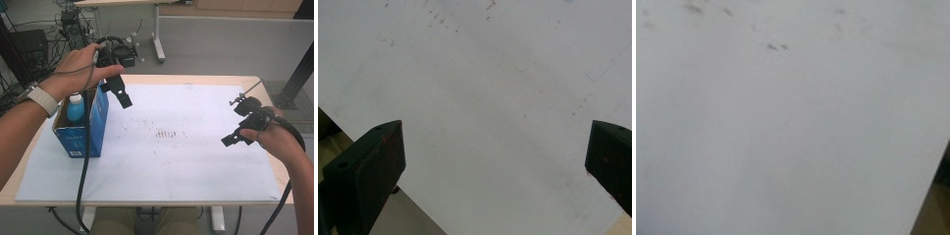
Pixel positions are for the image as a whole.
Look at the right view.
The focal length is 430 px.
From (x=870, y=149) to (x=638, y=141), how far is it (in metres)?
0.18

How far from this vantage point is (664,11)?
325 mm

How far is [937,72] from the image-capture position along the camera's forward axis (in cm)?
36.7

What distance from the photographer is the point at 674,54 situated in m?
0.33

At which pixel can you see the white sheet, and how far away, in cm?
[696, 81], 33.1 cm

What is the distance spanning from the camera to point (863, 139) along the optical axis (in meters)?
0.36

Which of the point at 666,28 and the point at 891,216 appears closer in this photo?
the point at 666,28

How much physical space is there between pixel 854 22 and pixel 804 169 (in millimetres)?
121

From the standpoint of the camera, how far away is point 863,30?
13.99 inches

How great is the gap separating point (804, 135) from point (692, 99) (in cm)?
9.4

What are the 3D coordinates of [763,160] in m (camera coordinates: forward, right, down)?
(0.342, -0.024, 0.035)

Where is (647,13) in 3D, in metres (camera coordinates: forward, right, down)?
(0.323, -0.113, -0.081)

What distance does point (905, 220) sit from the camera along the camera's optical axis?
0.37m

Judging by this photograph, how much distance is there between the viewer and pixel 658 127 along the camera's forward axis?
0.33 metres

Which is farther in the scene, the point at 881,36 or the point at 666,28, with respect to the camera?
the point at 881,36

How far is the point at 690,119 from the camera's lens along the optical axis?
1.085 feet

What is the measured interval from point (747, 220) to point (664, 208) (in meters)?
0.07
